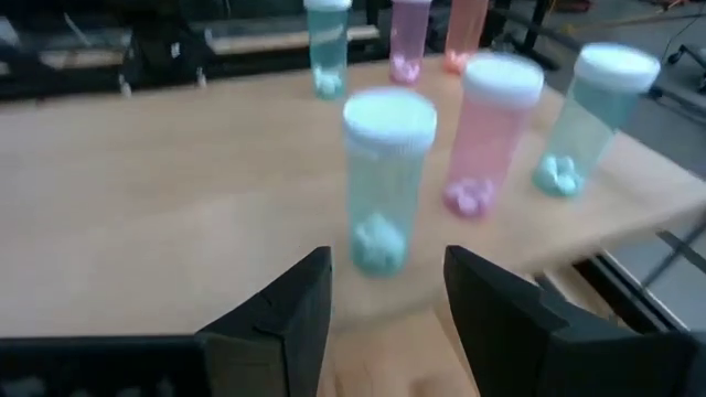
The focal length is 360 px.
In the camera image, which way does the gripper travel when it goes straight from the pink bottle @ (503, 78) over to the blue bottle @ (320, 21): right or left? Left.
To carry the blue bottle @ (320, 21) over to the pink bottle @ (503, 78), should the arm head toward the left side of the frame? No.
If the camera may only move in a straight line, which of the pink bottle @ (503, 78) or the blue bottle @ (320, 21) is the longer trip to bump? The blue bottle.
